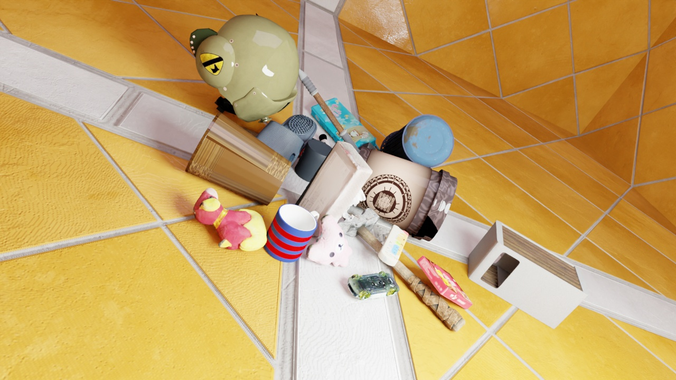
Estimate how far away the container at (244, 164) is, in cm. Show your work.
Edges: (200, 140), (281, 185)
Actual size ≈ 18.1 cm
Size in pixels = √((281 − 200)² + (185 − 140)²) = 93 px
Focal length ≈ 480 px
Depth = focal length × actual size ÷ size in pixels = 480 × 18.1 ÷ 93 = 93.4 cm
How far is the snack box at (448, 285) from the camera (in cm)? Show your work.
Edges: (423, 255), (466, 309)
Actual size ≈ 13.9 cm
Size in pixels = √((466 − 423)² + (309 − 255)²) = 69 px
Depth = focal length × actual size ÷ size in pixels = 480 × 13.9 ÷ 69 = 96.7 cm
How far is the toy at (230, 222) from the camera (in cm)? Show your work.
Edges: (194, 206), (265, 243)
Actual size ≈ 13.9 cm
Size in pixels = √((265 − 194)² + (243 − 206)²) = 80 px
Depth = focal length × actual size ÷ size in pixels = 480 × 13.9 ÷ 80 = 83.4 cm
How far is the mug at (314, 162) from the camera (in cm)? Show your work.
Edges: (323, 141), (299, 177)
Actual size ≈ 10.1 cm
Size in pixels = √((323 − 299)² + (177 − 141)²) = 43 px
Depth = focal length × actual size ÷ size in pixels = 480 × 10.1 ÷ 43 = 112.7 cm
